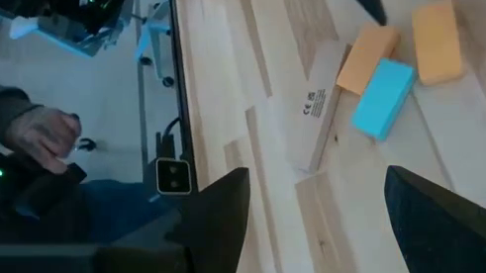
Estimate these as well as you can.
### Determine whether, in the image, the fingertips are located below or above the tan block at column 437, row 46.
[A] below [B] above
[A]

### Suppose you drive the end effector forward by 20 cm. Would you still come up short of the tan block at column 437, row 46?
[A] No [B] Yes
[A]

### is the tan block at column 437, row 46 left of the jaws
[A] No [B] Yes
[A]

